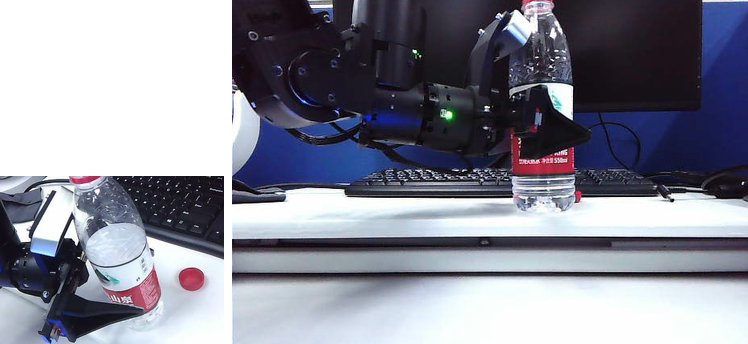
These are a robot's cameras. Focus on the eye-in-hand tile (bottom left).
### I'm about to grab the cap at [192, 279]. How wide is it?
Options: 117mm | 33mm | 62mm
33mm

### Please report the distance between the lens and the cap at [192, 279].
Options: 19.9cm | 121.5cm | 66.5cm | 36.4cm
36.4cm

